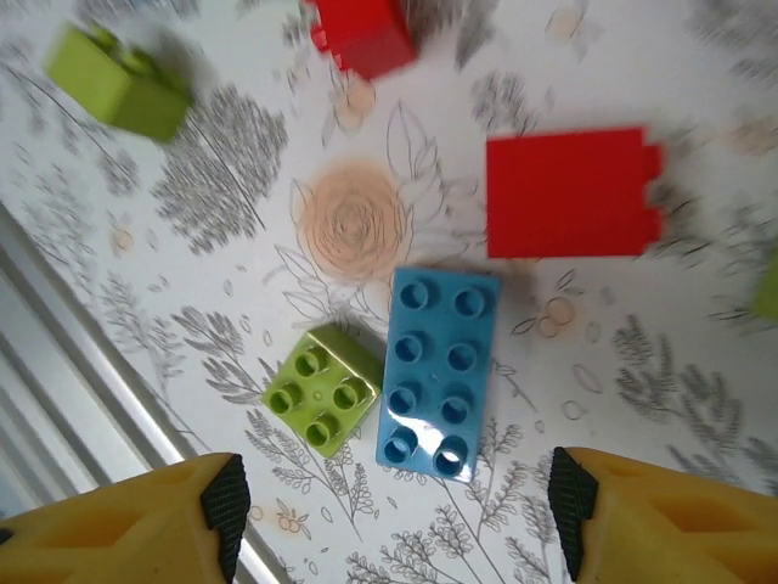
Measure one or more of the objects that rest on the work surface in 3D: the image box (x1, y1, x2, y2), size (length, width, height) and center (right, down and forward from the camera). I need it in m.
1. green toy brick: [47, 26, 192, 141]; [0.032, 0.025, 0.032]; [-0.092, -0.074, 0.169] m
2. green toy brick: [263, 325, 383, 457]; [0.033, 0.031, 0.024]; [-0.019, 0.032, 0.162] m

